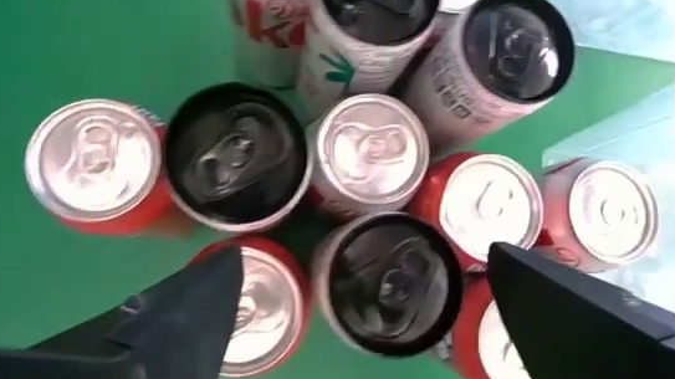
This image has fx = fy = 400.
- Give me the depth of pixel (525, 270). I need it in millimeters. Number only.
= 89
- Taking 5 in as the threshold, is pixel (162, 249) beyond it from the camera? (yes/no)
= Yes
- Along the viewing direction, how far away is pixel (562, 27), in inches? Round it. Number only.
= 7
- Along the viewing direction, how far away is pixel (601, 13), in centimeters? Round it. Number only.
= 38
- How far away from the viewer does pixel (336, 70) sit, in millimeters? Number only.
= 197
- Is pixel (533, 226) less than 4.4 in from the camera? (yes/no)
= No
